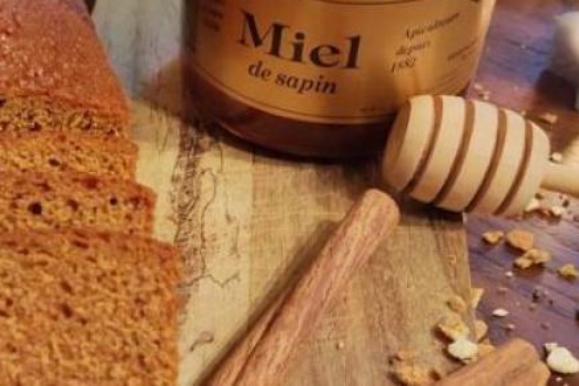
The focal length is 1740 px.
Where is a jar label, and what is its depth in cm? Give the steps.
Position in the image: (335, 21)
Edge pixels: (187, 16), (488, 24)
Size in the image = sqrt((488 - 187)^2 + (24 - 16)^2) = 301 px
Physical size: about 8.1 cm
Depth = focal length * physical size / size in the image = 1740 * 8.1 / 301 = 46.8 cm
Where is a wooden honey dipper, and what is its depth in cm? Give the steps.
Position in the image: (471, 156)
Edge pixels: (389, 140), (577, 177)
Size in the image = sqrt((577 - 389)^2 + (177 - 140)^2) = 192 px
Physical size: about 5.1 cm
Depth = focal length * physical size / size in the image = 1740 * 5.1 / 192 = 46.2 cm
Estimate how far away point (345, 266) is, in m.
0.46
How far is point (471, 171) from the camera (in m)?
0.47
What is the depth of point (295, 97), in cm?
48.0
